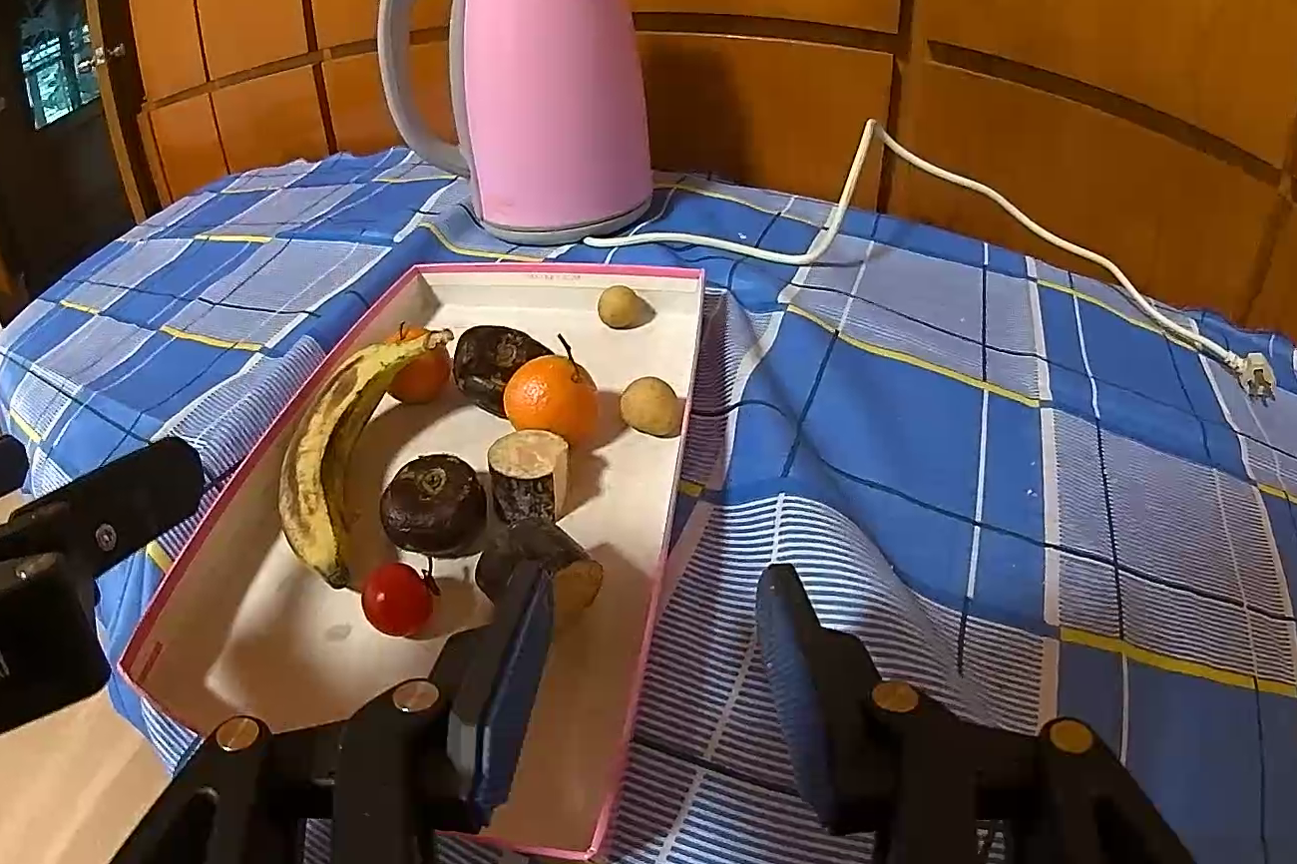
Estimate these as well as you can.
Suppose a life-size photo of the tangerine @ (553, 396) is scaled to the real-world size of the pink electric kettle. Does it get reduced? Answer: No
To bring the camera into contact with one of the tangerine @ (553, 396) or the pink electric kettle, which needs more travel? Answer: The pink electric kettle
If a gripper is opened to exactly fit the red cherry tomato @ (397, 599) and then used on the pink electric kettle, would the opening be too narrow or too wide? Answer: Too narrow
